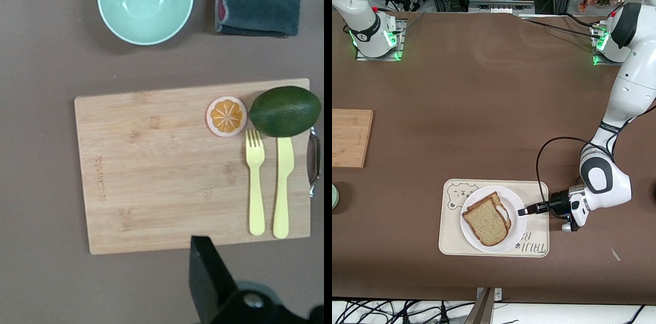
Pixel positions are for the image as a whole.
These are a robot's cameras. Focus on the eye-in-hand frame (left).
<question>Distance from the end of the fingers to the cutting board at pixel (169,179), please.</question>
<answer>Estimated at 40.9 cm.</answer>
